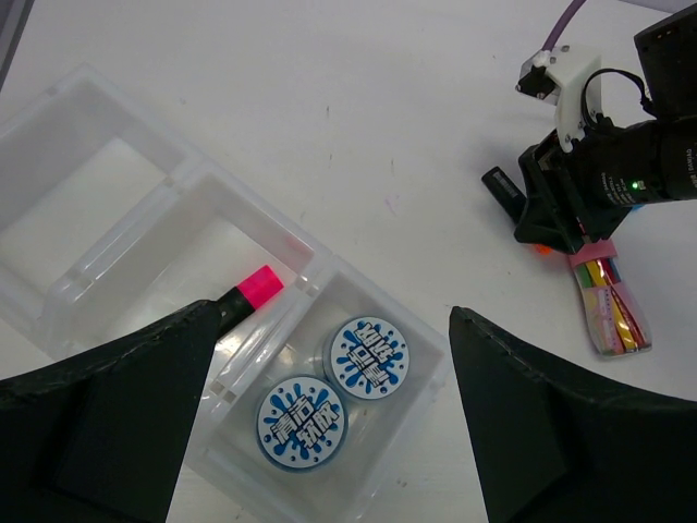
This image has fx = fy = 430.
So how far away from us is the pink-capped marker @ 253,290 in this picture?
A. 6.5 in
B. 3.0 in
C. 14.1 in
C.
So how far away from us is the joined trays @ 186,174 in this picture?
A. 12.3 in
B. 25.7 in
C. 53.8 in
A.
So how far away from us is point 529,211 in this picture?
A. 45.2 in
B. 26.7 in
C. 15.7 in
C.
